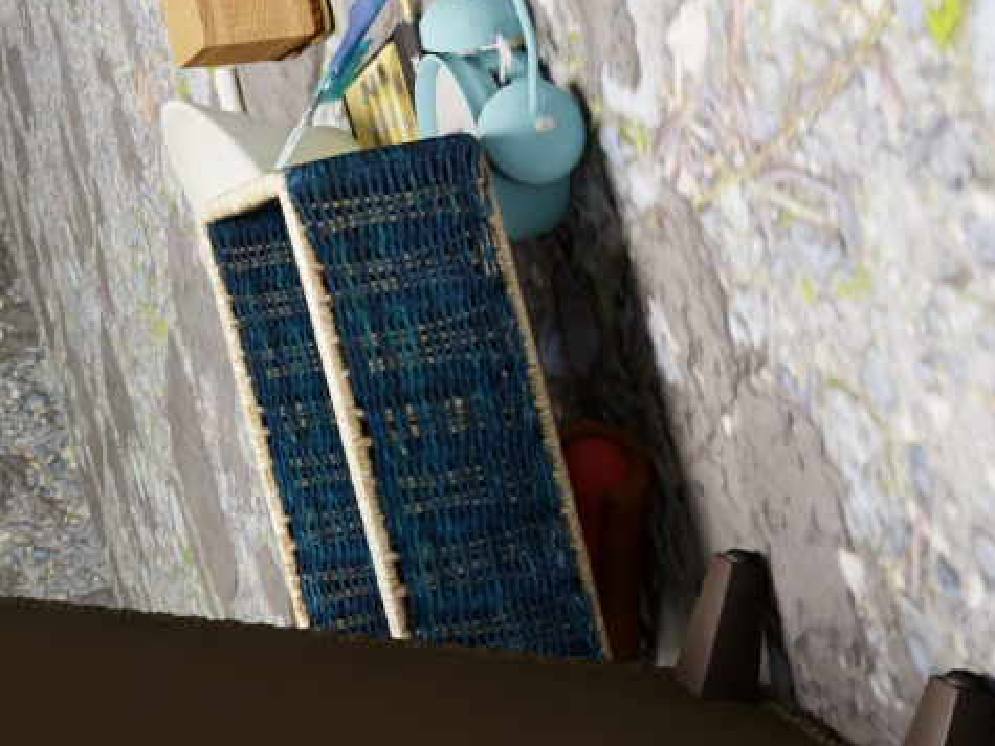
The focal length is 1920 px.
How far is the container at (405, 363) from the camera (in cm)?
66.3
